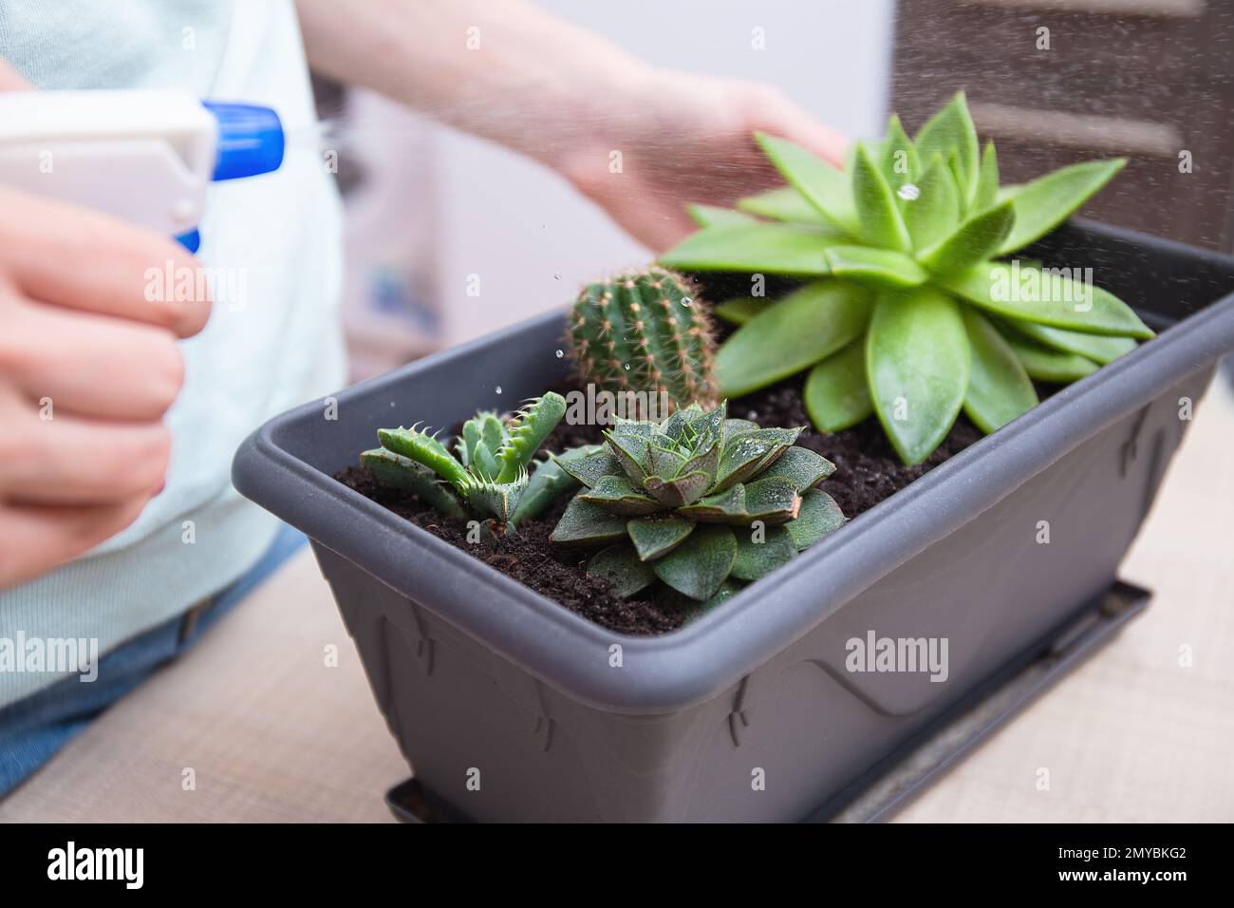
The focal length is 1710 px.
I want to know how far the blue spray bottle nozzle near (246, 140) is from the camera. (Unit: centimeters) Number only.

48.7

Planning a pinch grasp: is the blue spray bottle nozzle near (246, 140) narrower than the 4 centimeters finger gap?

Yes

